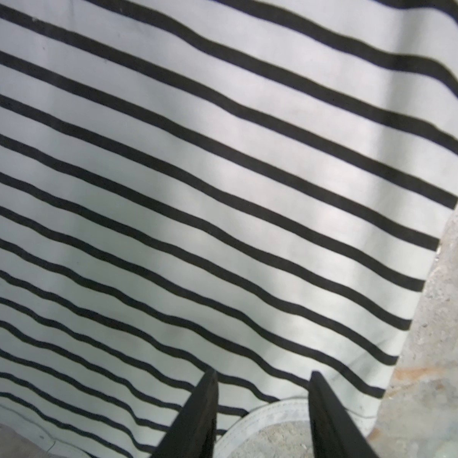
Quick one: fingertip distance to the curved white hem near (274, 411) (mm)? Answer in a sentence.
The straight-line distance between the gripper tips and the curved white hem near (274, 411) is 75 millimetres.
